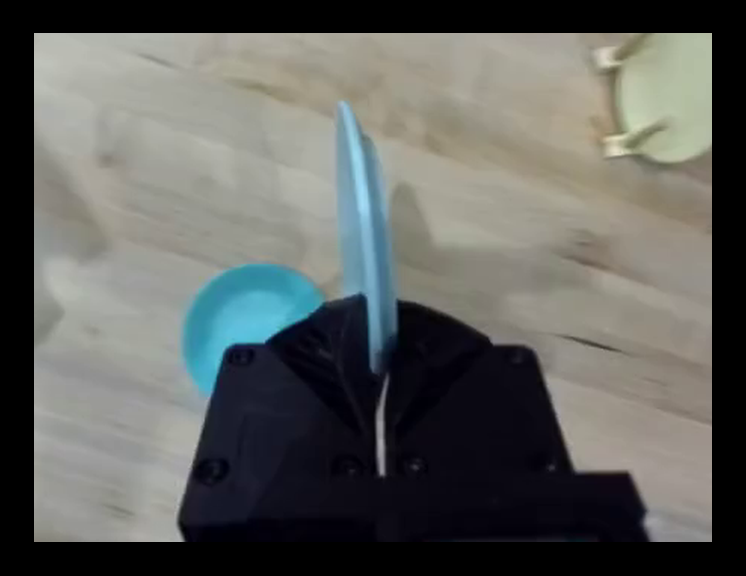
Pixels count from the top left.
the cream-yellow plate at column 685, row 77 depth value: 0.36 meters.
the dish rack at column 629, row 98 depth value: 0.42 meters.
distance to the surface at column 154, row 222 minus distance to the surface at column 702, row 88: 0.07 meters.
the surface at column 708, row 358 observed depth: 0.45 meters.
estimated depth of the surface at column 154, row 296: 0.42 meters.
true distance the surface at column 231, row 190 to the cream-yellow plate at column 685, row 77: 0.33 meters.
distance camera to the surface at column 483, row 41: 0.43 meters.
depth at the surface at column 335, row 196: 0.43 meters.
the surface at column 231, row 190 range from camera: 0.42 meters.
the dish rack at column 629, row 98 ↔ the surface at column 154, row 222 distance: 0.38 meters.
